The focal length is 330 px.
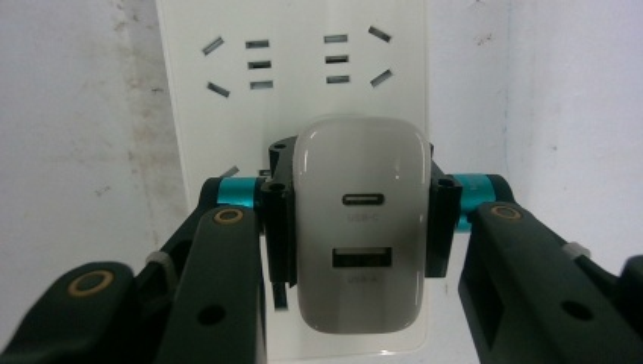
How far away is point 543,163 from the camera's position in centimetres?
14.3

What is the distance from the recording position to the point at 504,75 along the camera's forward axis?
0.447ft

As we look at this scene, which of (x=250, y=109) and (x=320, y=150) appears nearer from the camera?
(x=320, y=150)

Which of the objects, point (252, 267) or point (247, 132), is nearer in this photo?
point (252, 267)

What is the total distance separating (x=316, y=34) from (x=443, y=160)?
0.076m

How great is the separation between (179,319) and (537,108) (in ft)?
0.503

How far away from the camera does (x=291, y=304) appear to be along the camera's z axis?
4.48 inches

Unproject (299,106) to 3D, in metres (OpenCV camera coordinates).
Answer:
(-0.007, -0.025, 0.110)

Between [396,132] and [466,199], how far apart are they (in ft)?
0.089

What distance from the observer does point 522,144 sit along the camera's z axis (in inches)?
5.58

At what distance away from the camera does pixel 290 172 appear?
0.091m

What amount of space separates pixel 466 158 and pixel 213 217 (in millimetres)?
112

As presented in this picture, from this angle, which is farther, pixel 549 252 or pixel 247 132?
pixel 247 132

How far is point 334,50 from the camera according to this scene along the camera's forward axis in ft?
0.349

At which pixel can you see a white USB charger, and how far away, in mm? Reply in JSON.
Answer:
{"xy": [361, 228], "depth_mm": 86}

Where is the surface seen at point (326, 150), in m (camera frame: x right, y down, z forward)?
(0.001, -0.008, 0.084)

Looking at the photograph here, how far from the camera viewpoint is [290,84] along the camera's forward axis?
0.355 feet

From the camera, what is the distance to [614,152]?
143 mm
